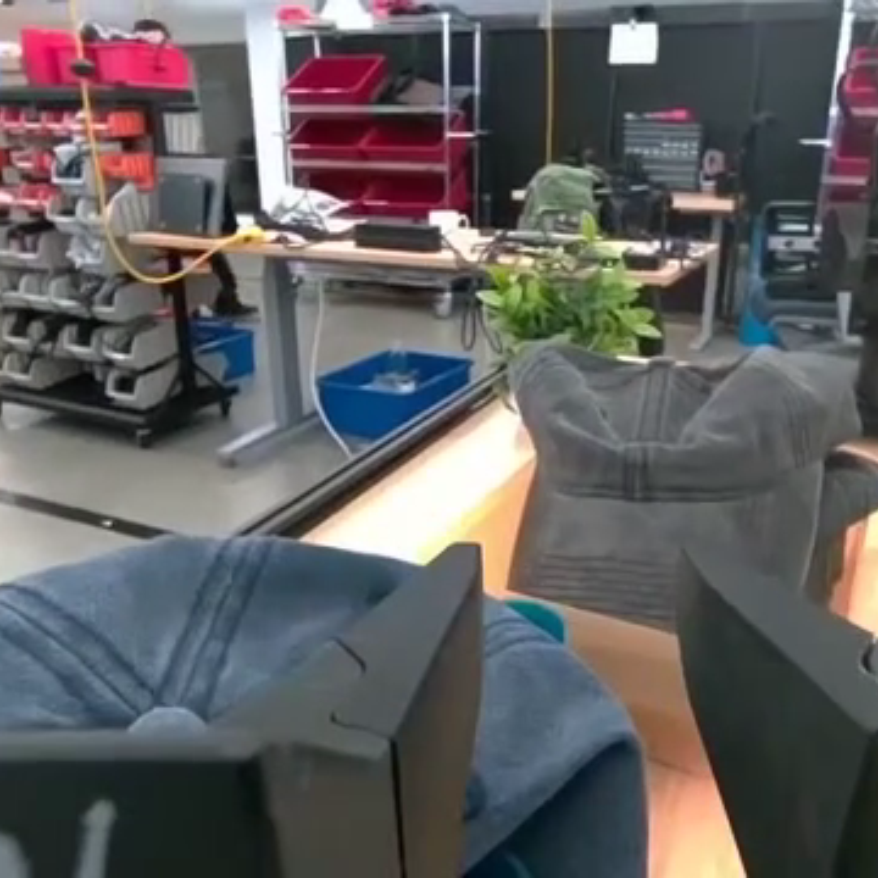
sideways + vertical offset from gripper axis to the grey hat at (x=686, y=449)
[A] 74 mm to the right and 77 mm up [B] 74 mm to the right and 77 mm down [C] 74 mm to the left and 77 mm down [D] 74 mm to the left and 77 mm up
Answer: B
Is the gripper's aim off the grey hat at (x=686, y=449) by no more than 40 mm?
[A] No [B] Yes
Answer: A
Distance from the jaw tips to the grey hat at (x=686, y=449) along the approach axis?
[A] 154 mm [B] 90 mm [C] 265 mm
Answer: C
